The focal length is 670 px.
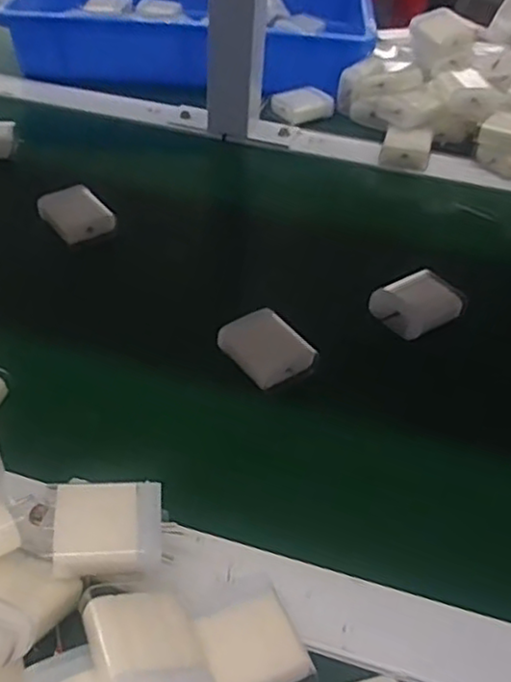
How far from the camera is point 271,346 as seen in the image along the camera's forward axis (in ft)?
1.358

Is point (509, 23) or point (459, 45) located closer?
point (459, 45)

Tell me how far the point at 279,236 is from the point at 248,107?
14.7 centimetres

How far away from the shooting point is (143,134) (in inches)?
25.08

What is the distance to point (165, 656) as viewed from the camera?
0.252 metres

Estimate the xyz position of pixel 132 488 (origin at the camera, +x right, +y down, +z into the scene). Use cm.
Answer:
(-5.6, 6.8, 30.0)

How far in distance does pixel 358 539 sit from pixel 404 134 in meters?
0.700

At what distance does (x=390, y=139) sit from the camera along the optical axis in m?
0.615

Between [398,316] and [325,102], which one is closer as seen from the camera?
[398,316]

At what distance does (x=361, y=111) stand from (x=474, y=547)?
2.380 feet

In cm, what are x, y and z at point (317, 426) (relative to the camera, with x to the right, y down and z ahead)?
(10.6, 14.8, 115.1)

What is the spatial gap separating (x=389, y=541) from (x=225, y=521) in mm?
274

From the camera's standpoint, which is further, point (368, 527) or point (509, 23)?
point (368, 527)

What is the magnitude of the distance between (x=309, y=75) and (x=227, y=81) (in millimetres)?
115

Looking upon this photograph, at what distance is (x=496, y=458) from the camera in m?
1.116

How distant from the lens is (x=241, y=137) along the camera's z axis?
631 mm

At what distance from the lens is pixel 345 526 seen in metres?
1.113

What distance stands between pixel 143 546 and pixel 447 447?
3.129 ft

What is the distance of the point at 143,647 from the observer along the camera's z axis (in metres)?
0.251

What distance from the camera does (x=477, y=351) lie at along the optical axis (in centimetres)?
114.6

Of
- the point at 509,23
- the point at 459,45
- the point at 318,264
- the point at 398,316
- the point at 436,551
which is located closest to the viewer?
the point at 398,316

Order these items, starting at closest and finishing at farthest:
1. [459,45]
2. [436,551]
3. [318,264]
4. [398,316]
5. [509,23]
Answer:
[398,316] < [459,45] < [318,264] < [509,23] < [436,551]

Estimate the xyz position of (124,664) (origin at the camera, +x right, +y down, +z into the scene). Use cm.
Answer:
(-5.0, 12.2, 24.3)
